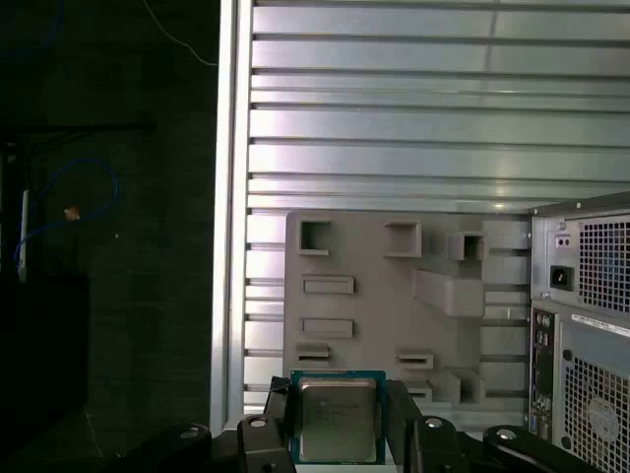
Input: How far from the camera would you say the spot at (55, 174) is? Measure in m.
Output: Its depth is about 1.295 m.
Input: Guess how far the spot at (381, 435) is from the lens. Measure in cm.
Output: 14.5 cm from the camera.
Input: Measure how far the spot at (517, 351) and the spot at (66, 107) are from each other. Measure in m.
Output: It's about 1.492 m.
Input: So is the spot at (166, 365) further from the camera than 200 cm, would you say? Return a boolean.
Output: false
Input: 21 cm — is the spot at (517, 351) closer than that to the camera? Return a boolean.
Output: false
